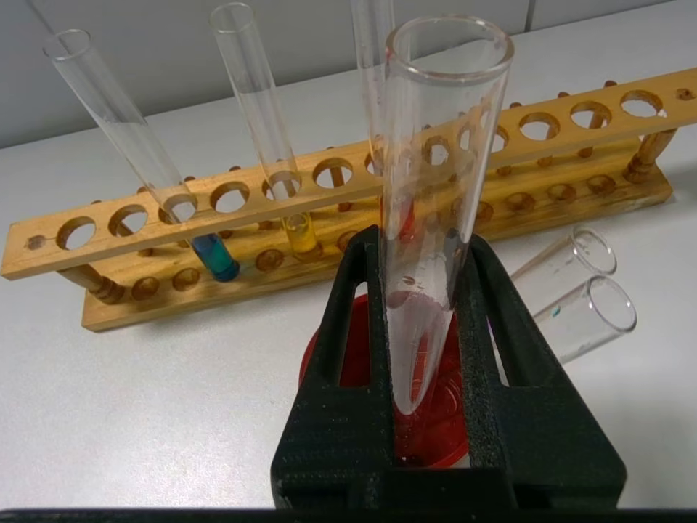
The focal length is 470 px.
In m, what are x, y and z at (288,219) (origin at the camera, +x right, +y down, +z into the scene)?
(-0.036, -0.025, 0.287)

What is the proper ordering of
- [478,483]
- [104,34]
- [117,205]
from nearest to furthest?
[478,483]
[117,205]
[104,34]

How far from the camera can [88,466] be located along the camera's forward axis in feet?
0.969

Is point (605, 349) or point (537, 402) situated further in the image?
point (605, 349)

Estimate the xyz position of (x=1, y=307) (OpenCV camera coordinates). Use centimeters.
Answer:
(-26.4, 3.5, 37.1)

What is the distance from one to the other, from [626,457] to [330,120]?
1.098 feet

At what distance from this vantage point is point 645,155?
0.295 m

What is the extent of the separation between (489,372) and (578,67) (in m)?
0.418

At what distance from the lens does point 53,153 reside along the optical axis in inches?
17.82

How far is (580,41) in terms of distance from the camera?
423 millimetres

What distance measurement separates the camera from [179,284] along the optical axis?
1.112 ft

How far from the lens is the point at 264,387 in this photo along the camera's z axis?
11.88 inches

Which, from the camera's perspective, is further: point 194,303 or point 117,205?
point 194,303

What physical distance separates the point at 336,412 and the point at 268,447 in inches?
8.92

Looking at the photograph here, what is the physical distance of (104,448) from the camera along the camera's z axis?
29.9 cm

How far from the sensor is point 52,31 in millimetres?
396

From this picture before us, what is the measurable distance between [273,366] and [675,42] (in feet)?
1.460
